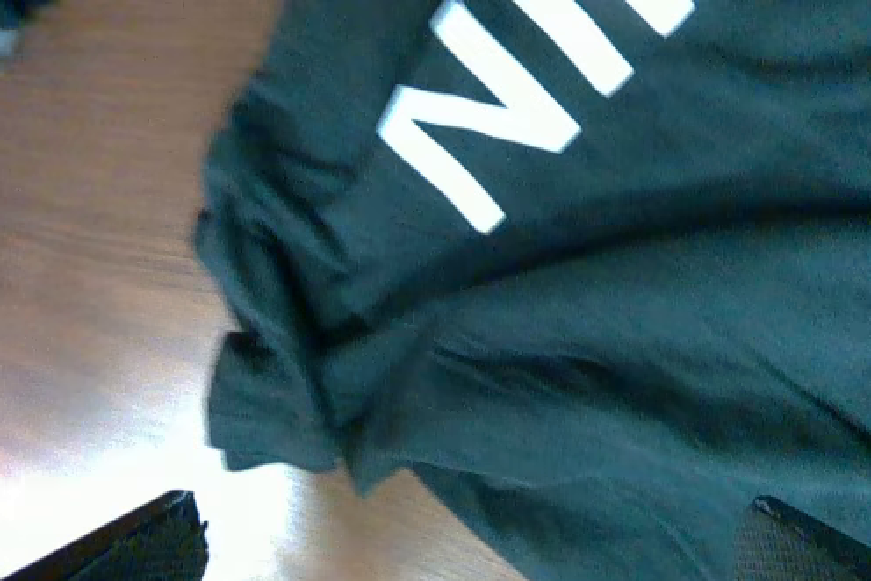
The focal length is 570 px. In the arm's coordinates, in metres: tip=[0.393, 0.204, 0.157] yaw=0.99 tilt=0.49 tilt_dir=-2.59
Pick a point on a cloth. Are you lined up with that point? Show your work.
Cloth: at (624, 272)
Going straight down, the gripper lands at: (639, 318)
Gap right in the image ≈ -0.008 m
Gap up in the image ≈ 0.019 m
Image right, in the arm's axes = (cos(yaw), sin(yaw)) = (cos(0.99), sin(0.99)) = (0.549, 0.836)
Image up, in the arm's axes = (-sin(yaw), cos(yaw)) = (-0.836, 0.549)
Move = gap right × image right + gap up × image up = -0.008 × (0.549, 0.836) + 0.019 × (-0.836, 0.549) = (-0.020, 0.004) m
New position = tip + move = (0.393, 0.204) + (-0.020, 0.004) = (0.373, 0.208) m
Length of the move = √((-0.020)² + 0.004²) = 0.02040 m
Lined up (within 0.02 m)? 0.02040 ≥ 0.02, so no
